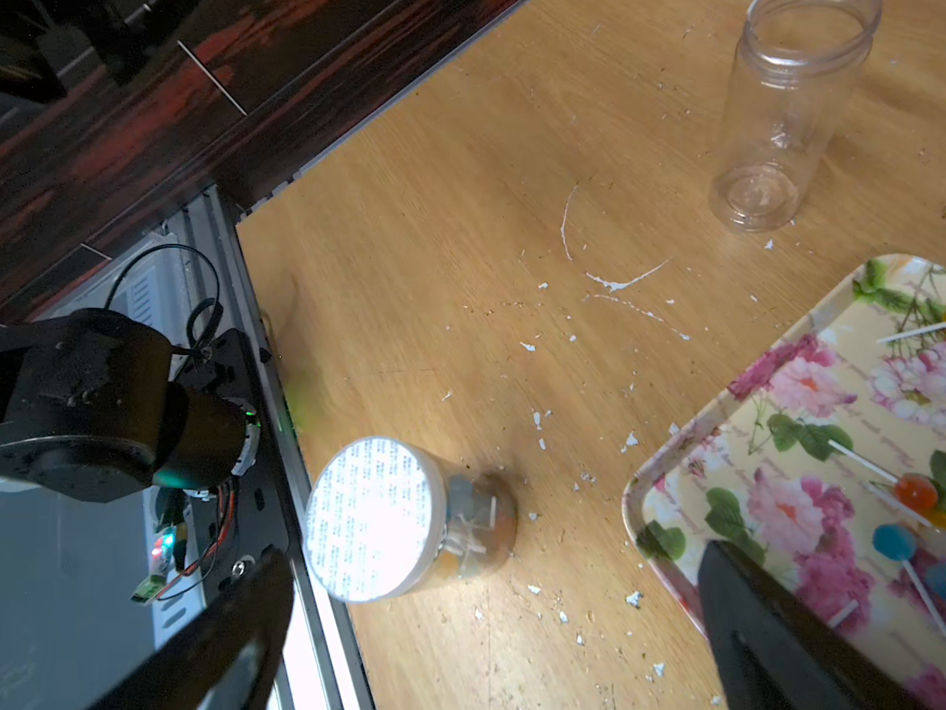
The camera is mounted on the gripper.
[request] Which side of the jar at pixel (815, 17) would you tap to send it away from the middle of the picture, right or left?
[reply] left
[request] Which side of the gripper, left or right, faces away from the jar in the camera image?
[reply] left
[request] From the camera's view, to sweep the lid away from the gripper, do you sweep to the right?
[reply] no
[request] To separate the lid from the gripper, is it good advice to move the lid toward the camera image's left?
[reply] yes
